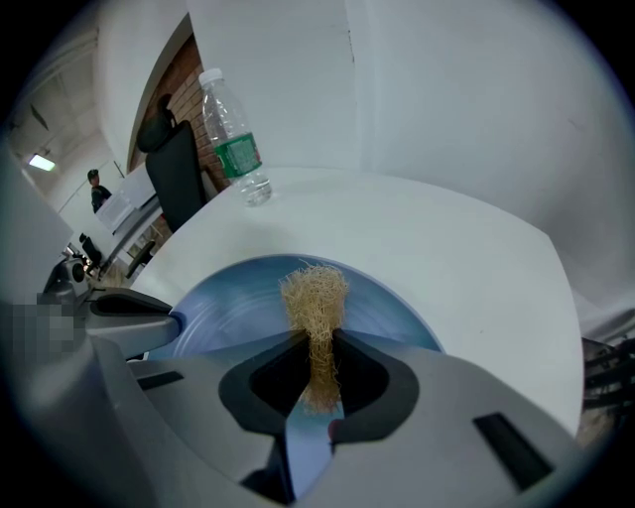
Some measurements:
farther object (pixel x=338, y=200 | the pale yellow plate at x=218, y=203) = No pale yellow plate visible.
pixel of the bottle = x=231, y=139
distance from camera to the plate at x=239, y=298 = 131 millimetres.
